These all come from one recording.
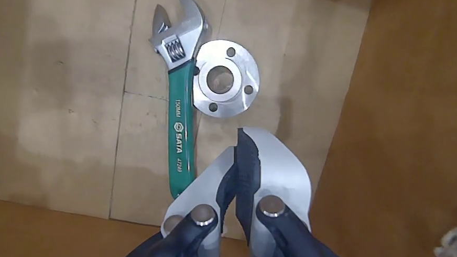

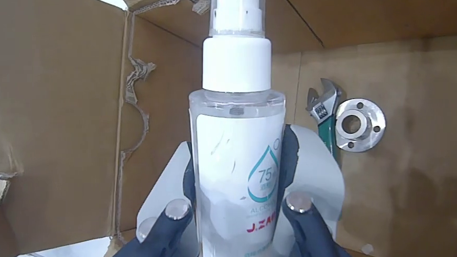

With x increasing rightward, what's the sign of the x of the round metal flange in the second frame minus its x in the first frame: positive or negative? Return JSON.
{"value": "positive"}
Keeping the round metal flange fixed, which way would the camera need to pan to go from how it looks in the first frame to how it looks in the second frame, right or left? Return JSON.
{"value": "left"}
